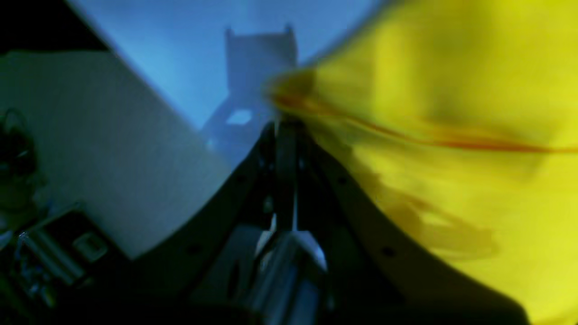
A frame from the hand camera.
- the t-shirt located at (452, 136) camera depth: 11 cm.
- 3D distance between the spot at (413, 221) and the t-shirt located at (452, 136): 5 cm.
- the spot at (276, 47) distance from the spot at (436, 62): 7 cm.
